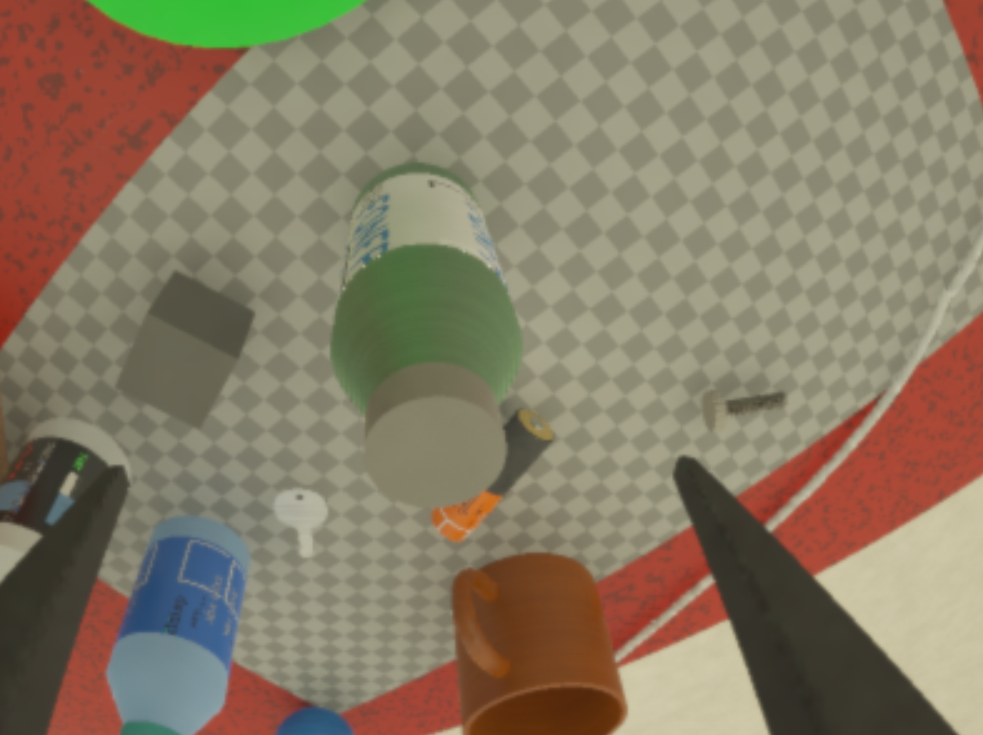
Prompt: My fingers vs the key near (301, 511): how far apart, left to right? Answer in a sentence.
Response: The arm's lateral step to align the jaws with the key near (301, 511) is 49 millimeters to the left.

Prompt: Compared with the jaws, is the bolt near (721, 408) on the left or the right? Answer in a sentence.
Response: Relative to the gripper, the bolt near (721, 408) is on the right.

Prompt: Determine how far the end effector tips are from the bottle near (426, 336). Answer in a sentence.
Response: Measured from the fingertips, the bottle near (426, 336) is 45 millimeters away.

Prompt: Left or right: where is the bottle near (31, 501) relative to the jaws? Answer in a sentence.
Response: To center on the bottle near (31, 501), the arm must translate left.

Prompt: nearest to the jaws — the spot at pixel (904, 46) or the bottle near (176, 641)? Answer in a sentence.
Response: Out of the spot at pixel (904, 46) and the bottle near (176, 641), the TCP is closer to the bottle near (176, 641).

